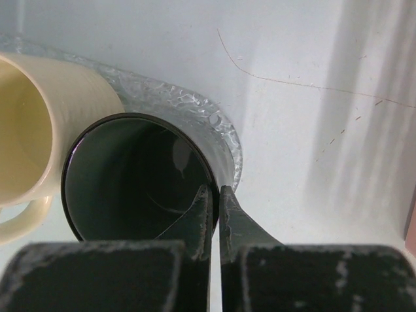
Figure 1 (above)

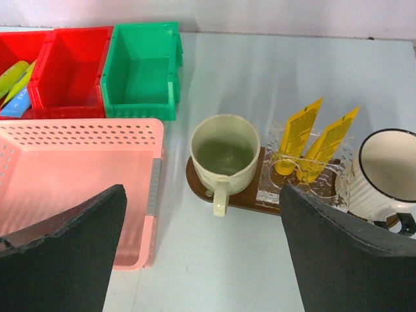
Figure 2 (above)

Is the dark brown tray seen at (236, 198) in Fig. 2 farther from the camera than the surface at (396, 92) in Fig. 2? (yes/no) no
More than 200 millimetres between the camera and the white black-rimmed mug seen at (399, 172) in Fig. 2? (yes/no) yes
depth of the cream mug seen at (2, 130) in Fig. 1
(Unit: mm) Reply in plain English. Relative to the camera, the cream mug seen at (2, 130) in Fig. 1 sits at a depth of 224 millimetres.
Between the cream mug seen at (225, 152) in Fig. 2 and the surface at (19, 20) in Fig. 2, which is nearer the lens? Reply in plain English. When the surface at (19, 20) in Fig. 2 and the cream mug seen at (225, 152) in Fig. 2 are compared by distance to the camera, the closer is the cream mug seen at (225, 152) in Fig. 2.
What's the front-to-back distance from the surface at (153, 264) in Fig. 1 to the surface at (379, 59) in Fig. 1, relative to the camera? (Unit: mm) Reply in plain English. Compared with the surface at (153, 264) in Fig. 1, the surface at (379, 59) in Fig. 1 is farther from the lens by 176 millimetres.
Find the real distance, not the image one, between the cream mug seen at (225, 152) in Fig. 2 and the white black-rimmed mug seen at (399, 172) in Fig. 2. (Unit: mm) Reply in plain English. As the crow flies, the cream mug seen at (225, 152) in Fig. 2 to the white black-rimmed mug seen at (399, 172) in Fig. 2 is 224 millimetres.
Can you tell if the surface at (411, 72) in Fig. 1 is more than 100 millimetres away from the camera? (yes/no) yes
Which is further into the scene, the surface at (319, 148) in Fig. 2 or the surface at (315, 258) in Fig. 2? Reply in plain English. Of the surface at (319, 148) in Fig. 2 and the surface at (315, 258) in Fig. 2, the more remote from the camera is the surface at (319, 148) in Fig. 2.
